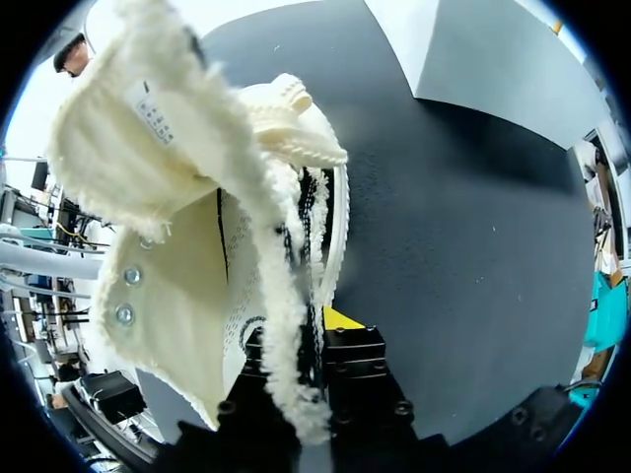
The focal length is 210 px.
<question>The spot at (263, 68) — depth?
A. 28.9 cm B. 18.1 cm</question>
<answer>B</answer>
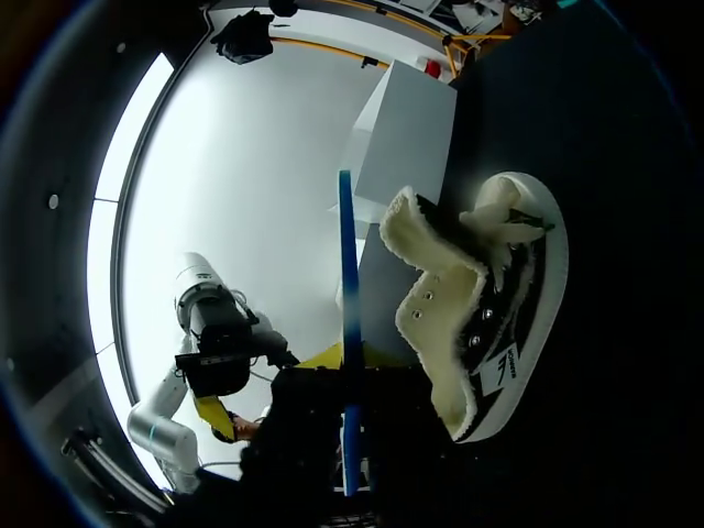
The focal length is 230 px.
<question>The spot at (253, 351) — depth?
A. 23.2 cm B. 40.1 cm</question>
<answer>A</answer>
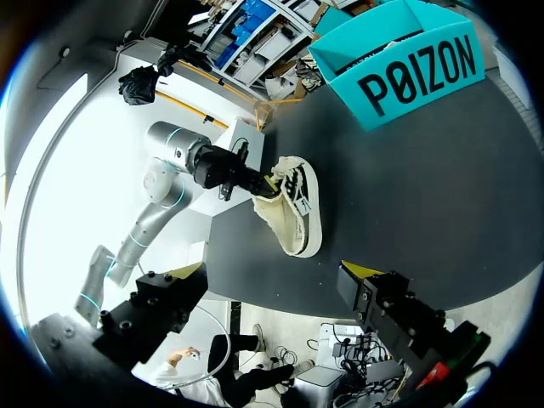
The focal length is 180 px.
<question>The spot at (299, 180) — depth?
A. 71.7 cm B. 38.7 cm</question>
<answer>B</answer>
